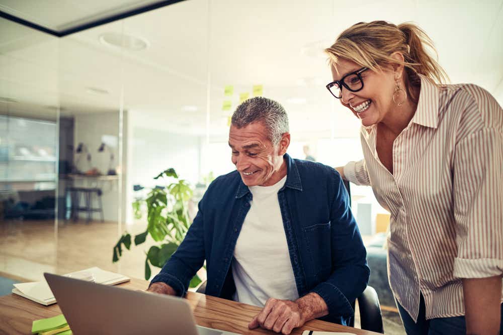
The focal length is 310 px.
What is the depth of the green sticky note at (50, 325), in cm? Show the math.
Edges: (31, 330), (66, 322)
True size ≈ 10.8 cm
Size in the image = √((66 − 31)² + (330 − 322)²) = 36 px
Distance from the camera = focal length × true size / size in the image = 310 × 10.8 / 36 = 93.0 cm
